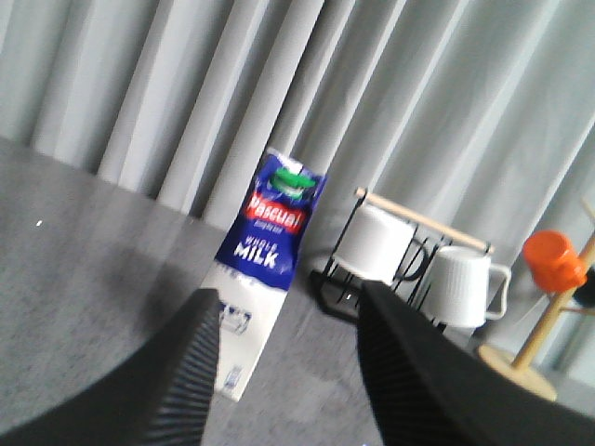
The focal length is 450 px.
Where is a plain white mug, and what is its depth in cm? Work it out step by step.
Pixel: (459, 273)
Edges: (461, 326), (474, 251)
Apparent span = √((474 - 461)² + (326 - 251)²) = 76 px
Real span ≈ 11.3 cm
Distance from the camera = focal length · real span / apparent span = 450 · 11.3 / 76 = 66.9 cm
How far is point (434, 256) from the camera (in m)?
0.699
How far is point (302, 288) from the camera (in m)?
0.724
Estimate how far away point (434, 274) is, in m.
0.702
